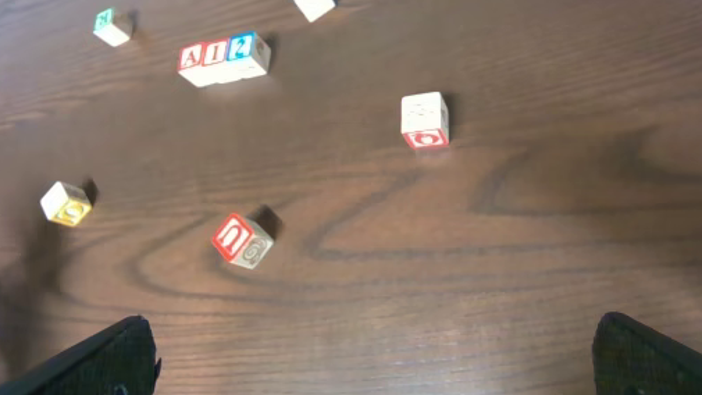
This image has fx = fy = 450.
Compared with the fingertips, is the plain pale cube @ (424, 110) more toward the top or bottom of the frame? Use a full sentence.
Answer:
The plain pale cube @ (424, 110) is nearer the top of the frame than the fingertips.
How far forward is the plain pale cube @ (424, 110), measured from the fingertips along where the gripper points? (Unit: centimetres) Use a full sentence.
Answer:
The forward distance from the fingertips along the gripper's axis to the plain pale cube @ (424, 110) is 25.1cm.
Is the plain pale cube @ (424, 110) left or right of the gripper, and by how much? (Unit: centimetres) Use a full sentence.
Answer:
The side-to-side move that centers the gripper on the plain pale cube @ (424, 110) is 4.0cm to the right.
